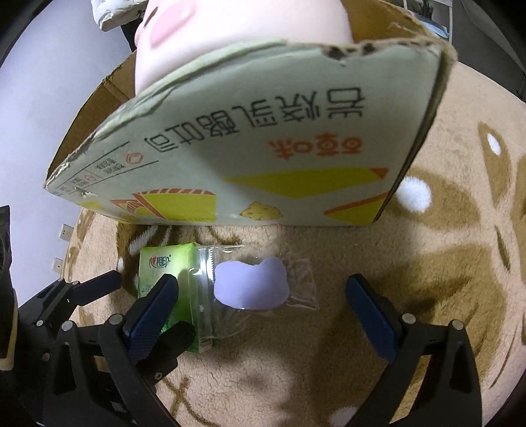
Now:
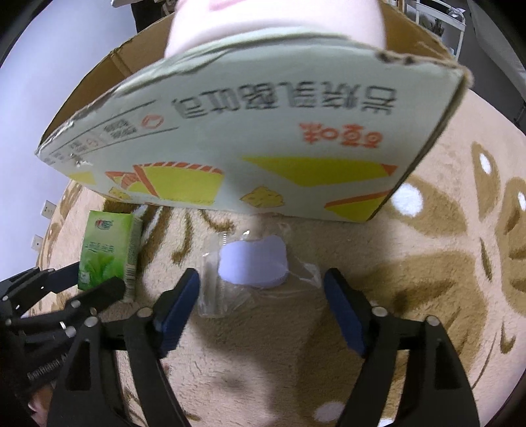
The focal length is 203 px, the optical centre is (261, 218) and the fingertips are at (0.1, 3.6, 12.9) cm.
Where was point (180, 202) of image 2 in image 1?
[186, 221]
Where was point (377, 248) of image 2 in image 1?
[386, 250]
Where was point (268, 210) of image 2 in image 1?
[269, 222]
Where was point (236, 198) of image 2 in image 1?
[235, 214]
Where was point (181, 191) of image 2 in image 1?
[184, 212]
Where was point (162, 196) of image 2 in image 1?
[168, 217]
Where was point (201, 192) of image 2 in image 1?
[201, 212]
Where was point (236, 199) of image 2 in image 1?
[236, 215]
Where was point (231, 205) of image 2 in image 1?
[234, 220]
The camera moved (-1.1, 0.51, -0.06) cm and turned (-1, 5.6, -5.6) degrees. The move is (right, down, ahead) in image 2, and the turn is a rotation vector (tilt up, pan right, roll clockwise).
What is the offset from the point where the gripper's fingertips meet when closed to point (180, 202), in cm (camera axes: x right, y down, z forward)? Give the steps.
In image 1: (186, 221)
Lens distortion: small
With the camera's turn undone = (186, 221) rotated by (1, -5.6, 5.6) degrees = (163, 209)
Parallax in x = 163 − 180 = -17 px
Pixels from centre = 163 − 261 = -98 px
Depth = (focal length × move right − pixels from centre × move ahead) ÷ parallax = (203 × (-1.1) − (-98) × (-0.06)) ÷ (-17) = (-223.3 − 5.88) ÷ (-17) = -229.18 ÷ (-17) = 13.5 cm
Right of the camera ≈ -5.7 cm
Down from the camera ≈ -1.1 cm
Offset = (right, down, depth) − fingertips = (-5.7, -1.1, 13.5) − (0.1, 3.6, 12.9) = (-5.8, -4.7, 0.6) cm
Between the fingers? no
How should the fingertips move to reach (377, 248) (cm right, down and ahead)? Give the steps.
In image 1: (386, 250)
Lens distortion: large, but it has little effect on this depth
With the camera's turn undone = (386, 250) rotated by (1, -5.6, 5.6) degrees = (357, 255)
Parallax in x = 357 − 377 = -20 px
Pixels from centre = 357 − 261 = 96 px
Depth = (focal length × move right − pixels from centre × move ahead) ÷ parallax = (203 × (-1.1) − 96 × (-0.06)) ÷ (-20) = (-223.3 − (-5.76)) ÷ (-20) = -217.54 ÷ (-20) = 10.9 cm
Right of the camera ≈ 7.1 cm
Down from the camera ≈ 1.8 cm
Offset = (right, down, depth) − fingertips = (7.1, 1.8, 10.9) − (0.1, 3.6, 12.9) = (7.0, -1.8, -2.0) cm
Between the fingers? no
